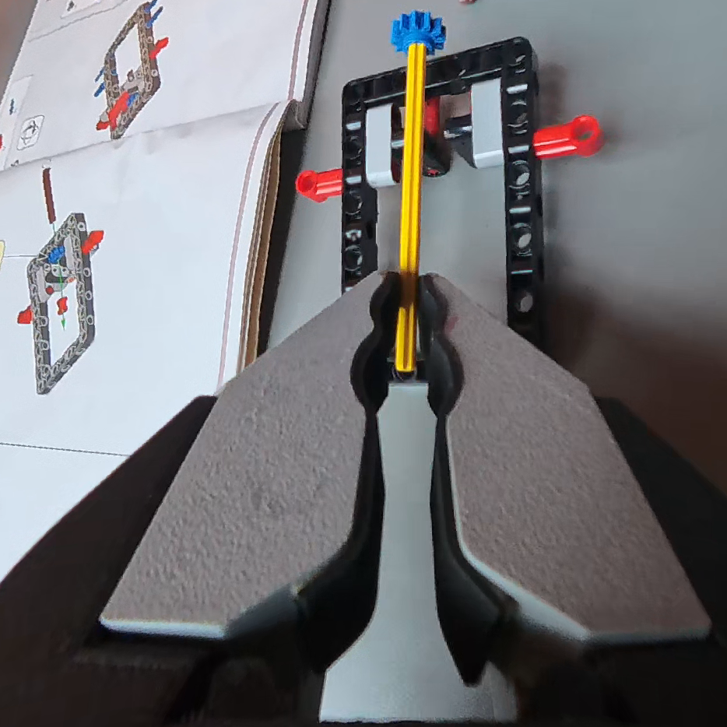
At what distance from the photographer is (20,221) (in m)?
0.27

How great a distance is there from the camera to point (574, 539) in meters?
0.07

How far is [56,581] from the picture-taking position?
7.3 centimetres

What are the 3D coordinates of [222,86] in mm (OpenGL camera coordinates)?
(-53, 109, -245)

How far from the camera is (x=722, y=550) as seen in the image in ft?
0.23

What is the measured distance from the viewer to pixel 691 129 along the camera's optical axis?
0.502 feet

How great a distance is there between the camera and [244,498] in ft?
0.27

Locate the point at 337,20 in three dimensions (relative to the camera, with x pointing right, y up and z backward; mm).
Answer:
(-8, 130, -233)

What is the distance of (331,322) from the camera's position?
113mm

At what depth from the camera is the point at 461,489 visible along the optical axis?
8.0 cm
